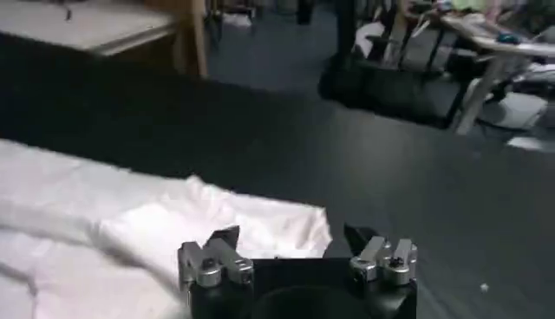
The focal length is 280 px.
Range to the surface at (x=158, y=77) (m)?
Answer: I'd say 0.623 m.
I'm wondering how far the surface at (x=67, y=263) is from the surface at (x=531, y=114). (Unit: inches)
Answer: Around 119.7 in, point to point.
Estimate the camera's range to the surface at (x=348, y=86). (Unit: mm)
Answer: Somewhere near 1490 mm.
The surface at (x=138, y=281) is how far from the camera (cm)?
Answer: 24.6 cm.
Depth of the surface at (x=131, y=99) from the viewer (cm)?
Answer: Depth: 53.1 cm.
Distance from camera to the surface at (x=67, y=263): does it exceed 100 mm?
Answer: Yes.
